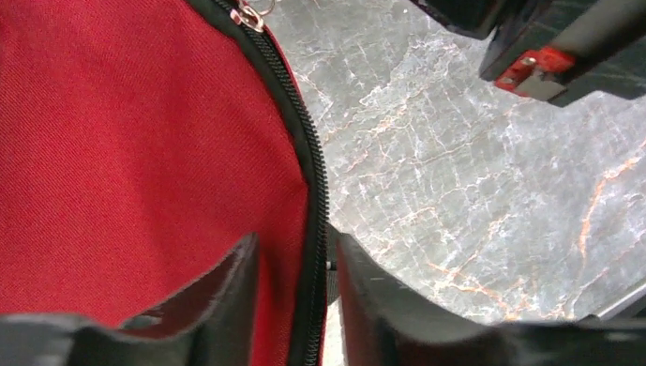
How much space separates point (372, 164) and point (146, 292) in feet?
0.556

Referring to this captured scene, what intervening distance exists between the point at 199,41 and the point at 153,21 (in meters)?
0.020

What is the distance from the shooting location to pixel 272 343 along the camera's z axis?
0.467 ft

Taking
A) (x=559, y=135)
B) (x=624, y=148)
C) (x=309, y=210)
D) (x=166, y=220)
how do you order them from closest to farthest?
(x=309, y=210) < (x=166, y=220) < (x=559, y=135) < (x=624, y=148)

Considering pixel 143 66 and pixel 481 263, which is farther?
pixel 481 263

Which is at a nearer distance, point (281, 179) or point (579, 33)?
point (579, 33)

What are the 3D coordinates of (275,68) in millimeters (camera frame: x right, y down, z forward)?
(-18, -41, 147)

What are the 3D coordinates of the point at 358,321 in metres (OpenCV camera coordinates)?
(0.008, 0.033, 0.097)

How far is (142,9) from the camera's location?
5.87 inches

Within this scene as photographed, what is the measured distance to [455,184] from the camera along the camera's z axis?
1.037 feet

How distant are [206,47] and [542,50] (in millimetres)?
116

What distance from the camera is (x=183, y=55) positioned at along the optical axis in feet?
0.499

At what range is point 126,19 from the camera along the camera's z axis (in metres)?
0.151

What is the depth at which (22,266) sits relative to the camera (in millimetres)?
166

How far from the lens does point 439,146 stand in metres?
0.309

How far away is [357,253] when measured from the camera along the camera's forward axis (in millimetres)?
120

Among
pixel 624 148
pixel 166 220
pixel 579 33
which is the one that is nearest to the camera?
pixel 579 33

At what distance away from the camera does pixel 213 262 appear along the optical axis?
0.164 metres

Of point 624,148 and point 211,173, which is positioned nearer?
point 211,173

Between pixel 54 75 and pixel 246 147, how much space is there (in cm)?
8.7

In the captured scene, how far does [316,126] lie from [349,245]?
14.9 centimetres

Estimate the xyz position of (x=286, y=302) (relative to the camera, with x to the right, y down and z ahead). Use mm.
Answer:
(-13, 43, 144)

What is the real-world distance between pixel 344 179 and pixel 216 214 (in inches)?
5.13
